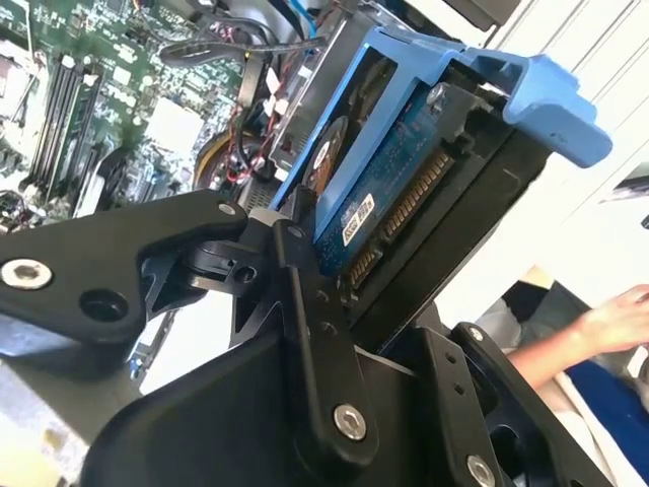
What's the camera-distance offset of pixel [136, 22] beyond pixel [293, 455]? 28.1 centimetres.
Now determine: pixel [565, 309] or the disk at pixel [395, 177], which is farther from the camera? Pixel [565, 309].
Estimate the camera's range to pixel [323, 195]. 14.5 centimetres.
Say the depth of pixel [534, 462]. 9.0 centimetres.
